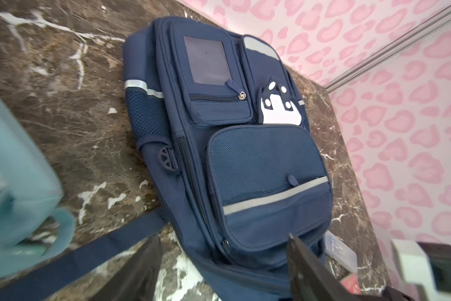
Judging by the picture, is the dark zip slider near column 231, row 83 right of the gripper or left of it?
right
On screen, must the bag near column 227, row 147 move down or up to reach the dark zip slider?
up
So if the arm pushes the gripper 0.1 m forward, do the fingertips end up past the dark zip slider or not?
no
